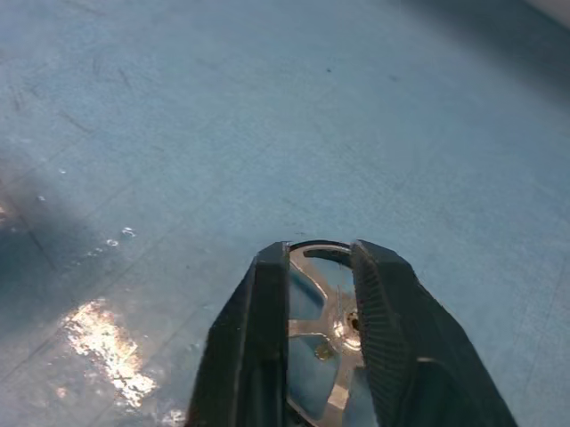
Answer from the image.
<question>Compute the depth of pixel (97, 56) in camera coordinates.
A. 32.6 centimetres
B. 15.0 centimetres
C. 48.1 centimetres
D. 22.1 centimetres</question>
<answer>D</answer>
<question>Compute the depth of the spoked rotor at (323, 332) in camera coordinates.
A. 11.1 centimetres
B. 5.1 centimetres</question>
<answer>A</answer>
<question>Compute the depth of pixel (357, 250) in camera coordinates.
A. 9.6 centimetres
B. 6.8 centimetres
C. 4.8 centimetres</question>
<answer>A</answer>
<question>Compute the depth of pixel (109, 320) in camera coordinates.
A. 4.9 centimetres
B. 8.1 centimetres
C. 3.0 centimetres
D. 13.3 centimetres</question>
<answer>D</answer>
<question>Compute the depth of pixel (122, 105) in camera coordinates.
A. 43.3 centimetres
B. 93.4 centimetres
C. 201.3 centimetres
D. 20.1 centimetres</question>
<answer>D</answer>
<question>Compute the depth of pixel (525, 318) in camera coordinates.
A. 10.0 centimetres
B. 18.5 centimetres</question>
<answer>B</answer>
